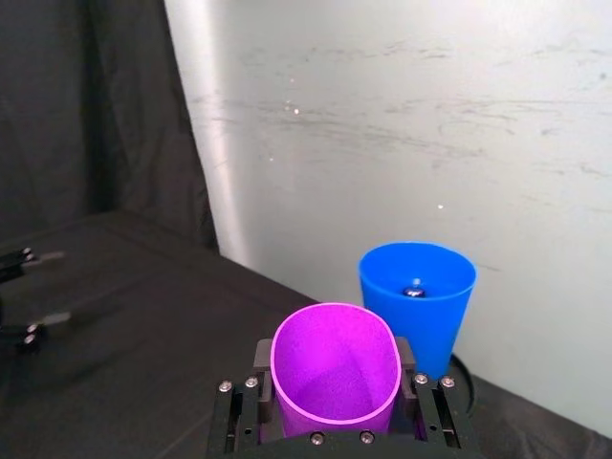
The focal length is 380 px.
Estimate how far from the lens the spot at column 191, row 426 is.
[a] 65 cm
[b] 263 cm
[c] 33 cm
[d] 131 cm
[c]
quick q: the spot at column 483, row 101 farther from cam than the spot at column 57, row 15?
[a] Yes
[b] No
[b]
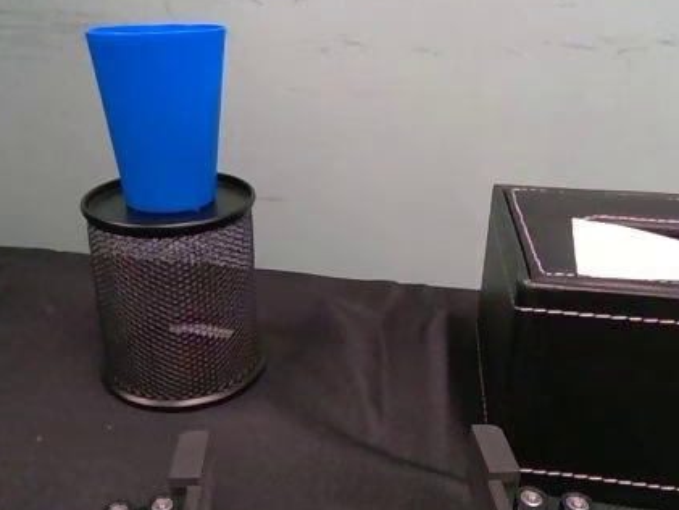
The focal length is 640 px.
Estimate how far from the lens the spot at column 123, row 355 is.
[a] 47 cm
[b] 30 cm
[b]
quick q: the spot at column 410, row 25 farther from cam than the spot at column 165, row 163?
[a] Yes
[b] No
[a]
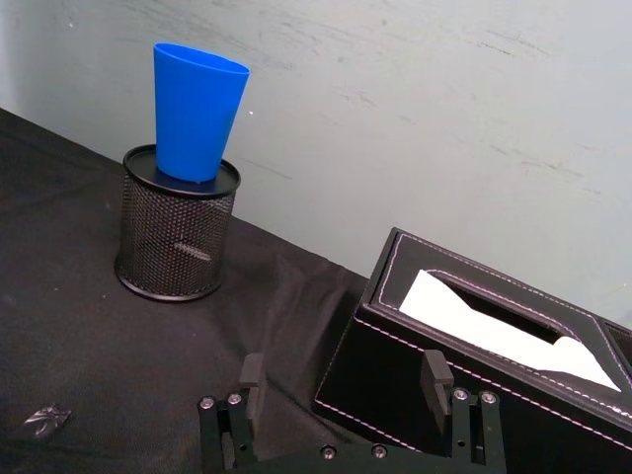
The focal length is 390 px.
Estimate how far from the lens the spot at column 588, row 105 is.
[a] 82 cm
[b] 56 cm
[b]
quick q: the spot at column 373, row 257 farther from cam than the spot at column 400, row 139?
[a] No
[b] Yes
[b]
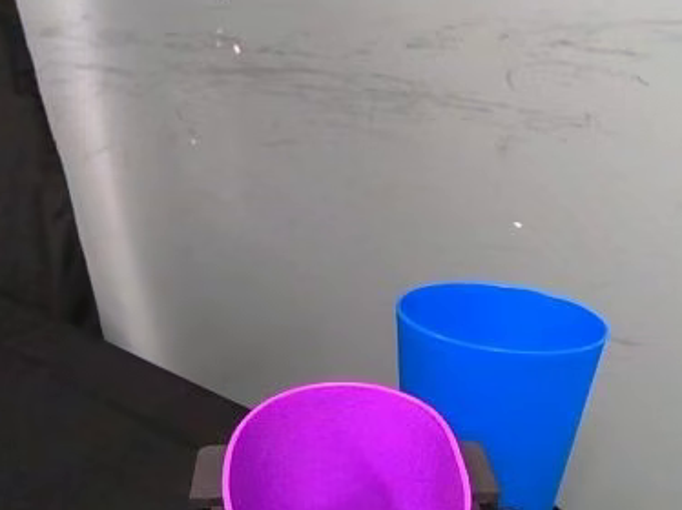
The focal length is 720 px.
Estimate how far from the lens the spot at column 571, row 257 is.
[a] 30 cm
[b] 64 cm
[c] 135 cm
[b]
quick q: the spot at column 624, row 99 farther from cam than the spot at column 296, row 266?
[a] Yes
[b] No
[b]
